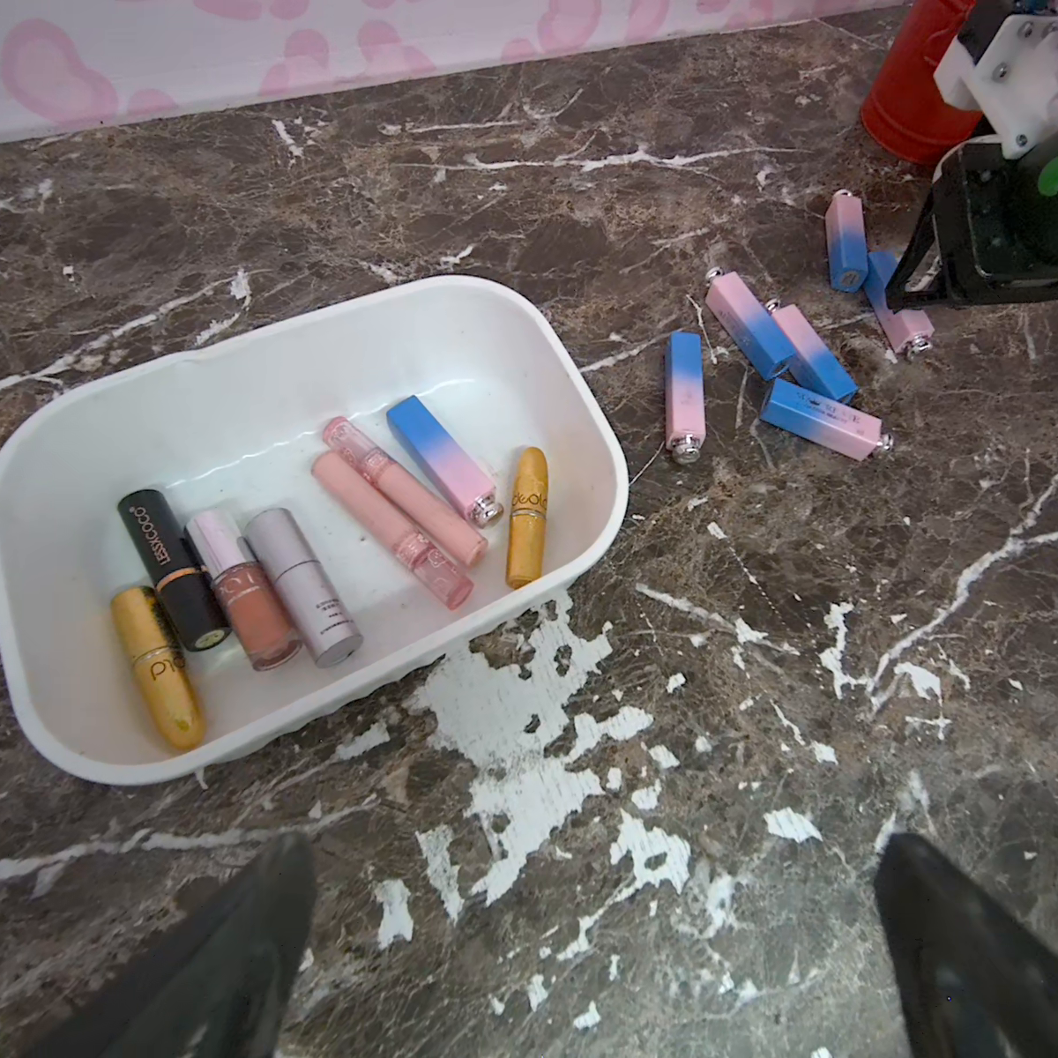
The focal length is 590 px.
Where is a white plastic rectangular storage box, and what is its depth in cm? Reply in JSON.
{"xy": [201, 424], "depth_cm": 29.1}
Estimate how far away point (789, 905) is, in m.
0.271
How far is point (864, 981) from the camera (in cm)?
26.4
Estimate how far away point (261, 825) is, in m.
0.257
